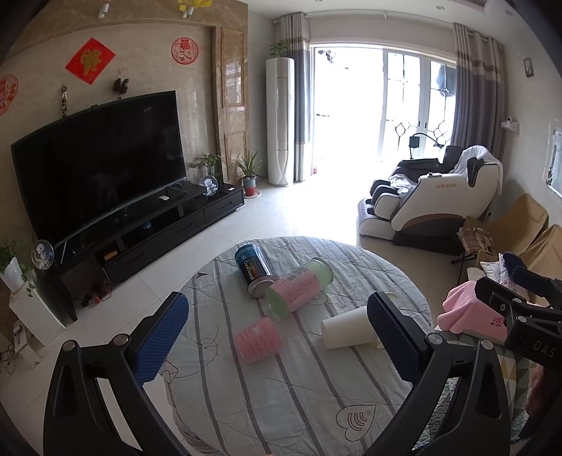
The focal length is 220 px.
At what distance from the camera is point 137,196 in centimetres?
147.4

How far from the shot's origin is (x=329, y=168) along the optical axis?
10.931 ft

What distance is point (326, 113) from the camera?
2.929m

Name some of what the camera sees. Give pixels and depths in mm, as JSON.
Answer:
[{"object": "pink cup", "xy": [258, 339], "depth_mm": 294}, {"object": "blue can", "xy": [255, 268], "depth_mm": 420}, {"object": "green-and-pink container", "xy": [299, 291], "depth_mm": 374}]

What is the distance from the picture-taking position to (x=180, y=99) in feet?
5.226

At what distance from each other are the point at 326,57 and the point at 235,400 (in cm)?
374.1

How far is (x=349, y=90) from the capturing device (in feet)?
8.374

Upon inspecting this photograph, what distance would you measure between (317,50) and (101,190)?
321.8 centimetres

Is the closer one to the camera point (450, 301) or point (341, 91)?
point (450, 301)

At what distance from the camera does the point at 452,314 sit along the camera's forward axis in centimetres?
59.0

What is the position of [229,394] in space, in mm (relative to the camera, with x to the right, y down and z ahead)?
(-70, 248, 255)

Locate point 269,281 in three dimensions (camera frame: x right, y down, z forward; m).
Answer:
(-0.012, 0.097, 0.407)

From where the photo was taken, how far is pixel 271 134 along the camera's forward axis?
2533 mm

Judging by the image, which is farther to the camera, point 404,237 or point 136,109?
point 404,237

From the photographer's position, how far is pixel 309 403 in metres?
0.242

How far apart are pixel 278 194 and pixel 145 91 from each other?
186.9 cm

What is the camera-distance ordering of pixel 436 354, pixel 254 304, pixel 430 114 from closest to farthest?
pixel 436 354 → pixel 254 304 → pixel 430 114

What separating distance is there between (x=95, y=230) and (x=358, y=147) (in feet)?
10.945
